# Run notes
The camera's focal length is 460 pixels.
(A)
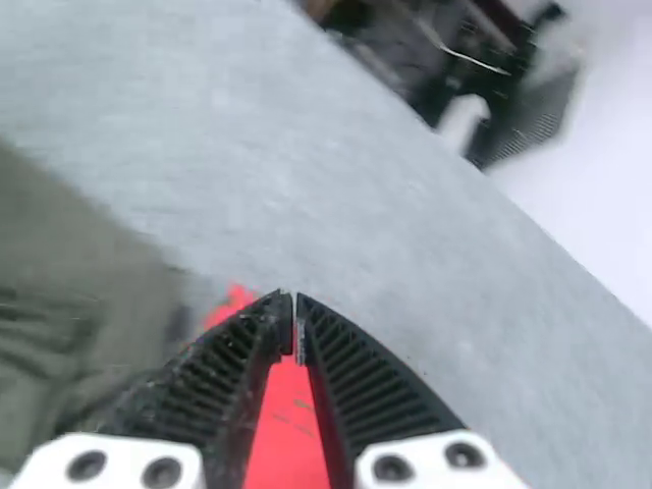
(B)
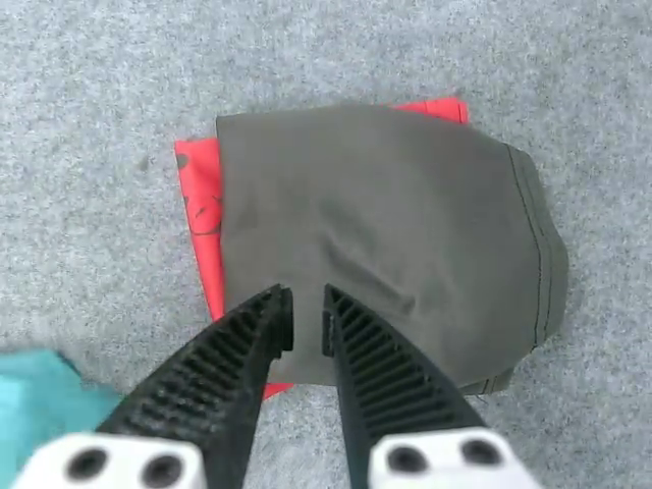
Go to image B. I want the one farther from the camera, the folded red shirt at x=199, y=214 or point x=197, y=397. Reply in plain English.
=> It's the folded red shirt at x=199, y=214.
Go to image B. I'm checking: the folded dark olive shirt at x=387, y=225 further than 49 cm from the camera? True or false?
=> False.
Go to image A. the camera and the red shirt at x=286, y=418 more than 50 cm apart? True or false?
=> False.
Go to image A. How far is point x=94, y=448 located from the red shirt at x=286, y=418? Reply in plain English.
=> My estimate is 22.3 cm.
